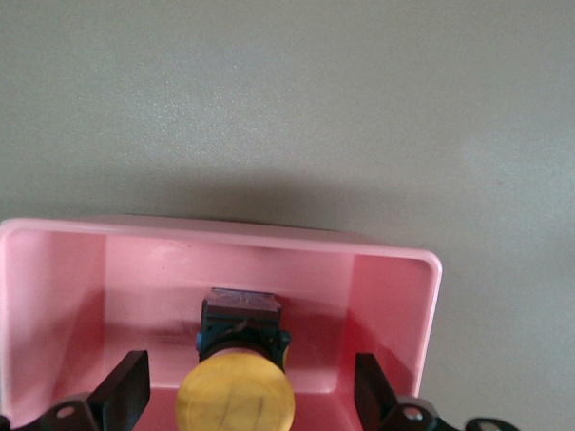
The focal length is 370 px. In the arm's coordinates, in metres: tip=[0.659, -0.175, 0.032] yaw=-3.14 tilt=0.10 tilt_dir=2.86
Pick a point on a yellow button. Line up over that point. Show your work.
Yellow button: at (237, 404)
Spot straight below the gripper: (255, 363)
Gap right in the image: about -0.007 m
Gap up in the image: about 0.012 m (as if seen from straight overhead; perspective puts the point's pixel below the landing spot)
Image right, in the arm's axes = (cos(yaw), sin(yaw)) = (cos(-3.14), sin(-3.14)) = (-1.000, -0.002)
Image up, in the arm's axes = (-sin(yaw), cos(yaw)) = (0.002, -1.000)
Move = gap right * image right + gap up * image up = -0.007 * (-1.000, -0.002) + 0.012 * (0.002, -1.000) = (0.007, -0.012) m
Goal = tip + move = (0.659, -0.175) + (0.007, -0.012) = (0.666, -0.187) m
Distance to move = sqrt(0.007^2 + (-0.012)^2) = 0.014 m
Lined up before the move (within 0.02 m)? 0.014 < 0.02, so yes
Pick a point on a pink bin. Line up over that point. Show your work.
Pink bin: at (50, 286)
Spot straight below the gripper: (255, 363)
Gap right in the image: about -0.075 m
Gap up in the image: about 0.043 m
Image right, in the arm's axes = (cos(yaw), sin(yaw)) = (cos(-3.14), sin(-3.14)) = (-1.000, -0.002)
Image up, in the arm's axes = (-sin(yaw), cos(yaw)) = (0.002, -1.000)
Move = gap right * image right + gap up * image up = -0.075 * (-1.000, -0.002) + 0.043 * (0.002, -1.000) = (0.075, -0.043) m
Goal = tip + move = (0.659, -0.175) + (0.075, -0.043) = (0.734, -0.218) m
Distance to move = sqrt(0.075^2 + (-0.043)^2) = 0.086 m
Lined up before the move (within 0.02 m)? 0.086 >= 0.02, so no
